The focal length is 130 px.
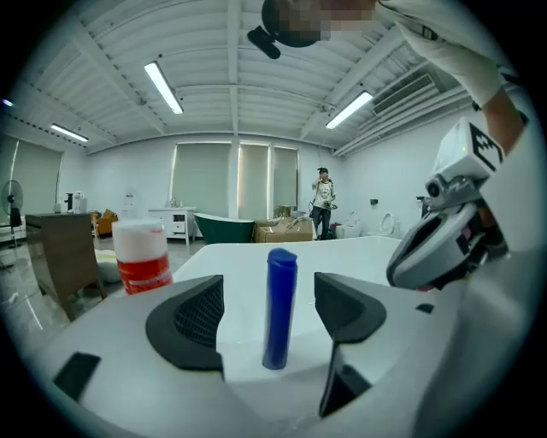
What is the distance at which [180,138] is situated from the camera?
2.818 metres

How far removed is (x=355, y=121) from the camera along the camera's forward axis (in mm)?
2393

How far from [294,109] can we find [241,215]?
281.9 cm

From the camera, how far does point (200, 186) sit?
10.026ft

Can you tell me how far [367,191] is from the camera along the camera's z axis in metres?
3.022

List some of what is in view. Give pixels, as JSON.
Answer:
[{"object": "bottle", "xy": [277, 298]}]

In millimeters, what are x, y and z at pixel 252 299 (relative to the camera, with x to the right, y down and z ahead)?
(-114, 511, 693)

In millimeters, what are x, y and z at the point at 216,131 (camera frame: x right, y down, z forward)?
(-1375, -2114, 2773)

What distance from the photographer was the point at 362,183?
3145mm

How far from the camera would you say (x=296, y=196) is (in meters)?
3.681

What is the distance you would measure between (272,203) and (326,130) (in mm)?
2510

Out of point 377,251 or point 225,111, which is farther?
point 225,111

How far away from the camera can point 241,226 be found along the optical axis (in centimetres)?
259.2

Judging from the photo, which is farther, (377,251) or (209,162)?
(209,162)

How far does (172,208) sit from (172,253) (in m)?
1.045

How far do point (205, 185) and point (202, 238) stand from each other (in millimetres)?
1370

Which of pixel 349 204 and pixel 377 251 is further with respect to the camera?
pixel 349 204

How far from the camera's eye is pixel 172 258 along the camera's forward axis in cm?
174.9
